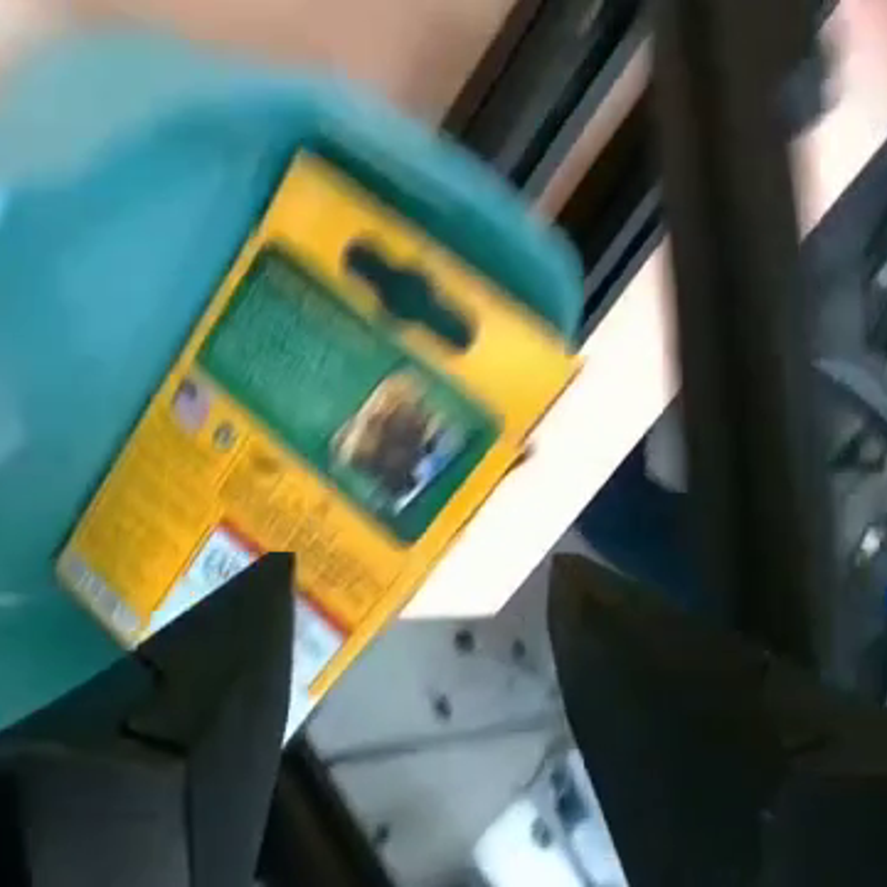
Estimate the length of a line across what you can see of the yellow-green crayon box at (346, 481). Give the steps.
Actual size ≈ 7.2 cm
Edge pixels: (173, 368), (445, 546)
Apparent size = √((445 − 173)² + (546 − 368)²) = 325 px
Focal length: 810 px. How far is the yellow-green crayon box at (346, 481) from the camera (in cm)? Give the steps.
Distance from the camera = focal length × actual size ÷ apparent size = 810 × 7.2 ÷ 325 = 17.9 cm
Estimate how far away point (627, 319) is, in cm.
26.8
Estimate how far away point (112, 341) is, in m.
0.174
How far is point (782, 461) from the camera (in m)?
0.126
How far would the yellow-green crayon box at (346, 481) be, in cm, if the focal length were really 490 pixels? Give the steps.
Distance from the camera = focal length × actual size ÷ apparent size = 490 × 7.2 ÷ 325 = 10.9 cm
